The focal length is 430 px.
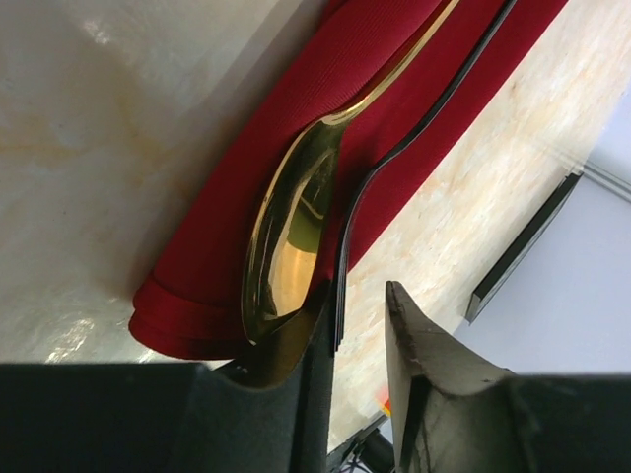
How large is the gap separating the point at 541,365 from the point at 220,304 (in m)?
1.065

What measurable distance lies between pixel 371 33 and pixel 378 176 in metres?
0.048

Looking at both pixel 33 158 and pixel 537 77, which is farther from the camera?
pixel 537 77

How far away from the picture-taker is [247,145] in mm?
91

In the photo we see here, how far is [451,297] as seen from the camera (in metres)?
0.547

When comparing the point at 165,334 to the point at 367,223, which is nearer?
the point at 165,334

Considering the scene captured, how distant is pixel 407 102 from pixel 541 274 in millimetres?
1038

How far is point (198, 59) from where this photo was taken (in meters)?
0.078

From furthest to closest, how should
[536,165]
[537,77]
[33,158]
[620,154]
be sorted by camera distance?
[620,154]
[536,165]
[537,77]
[33,158]

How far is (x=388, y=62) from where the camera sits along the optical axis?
10.3 centimetres

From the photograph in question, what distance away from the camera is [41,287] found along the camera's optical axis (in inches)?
3.33

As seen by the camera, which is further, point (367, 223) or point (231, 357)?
point (367, 223)

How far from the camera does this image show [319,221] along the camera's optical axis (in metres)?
0.115

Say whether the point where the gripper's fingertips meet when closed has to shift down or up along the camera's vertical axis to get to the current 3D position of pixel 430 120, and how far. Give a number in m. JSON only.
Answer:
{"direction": "up", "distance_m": 0.055}

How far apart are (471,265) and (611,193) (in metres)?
0.711

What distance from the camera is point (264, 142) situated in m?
0.092

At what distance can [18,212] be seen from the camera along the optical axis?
0.072m

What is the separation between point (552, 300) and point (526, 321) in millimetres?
81

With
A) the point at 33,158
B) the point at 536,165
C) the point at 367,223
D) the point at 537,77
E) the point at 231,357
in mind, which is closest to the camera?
the point at 33,158

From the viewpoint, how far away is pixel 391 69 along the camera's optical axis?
0.342 ft

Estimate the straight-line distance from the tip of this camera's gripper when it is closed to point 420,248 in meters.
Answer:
0.136

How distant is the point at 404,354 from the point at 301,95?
0.189 ft

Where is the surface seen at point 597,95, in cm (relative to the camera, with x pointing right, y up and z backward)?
(31.3, 15.7, -43.9)

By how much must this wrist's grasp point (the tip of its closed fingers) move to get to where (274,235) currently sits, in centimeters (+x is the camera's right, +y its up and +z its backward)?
(-2.6, 2.0, 4.5)

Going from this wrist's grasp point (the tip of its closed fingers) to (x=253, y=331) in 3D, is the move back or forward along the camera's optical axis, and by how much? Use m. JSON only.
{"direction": "back", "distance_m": 0.036}

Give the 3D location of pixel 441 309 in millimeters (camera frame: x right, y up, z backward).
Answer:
(167, -98, -552)

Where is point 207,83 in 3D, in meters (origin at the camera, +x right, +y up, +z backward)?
(-0.020, 0.029, -0.082)
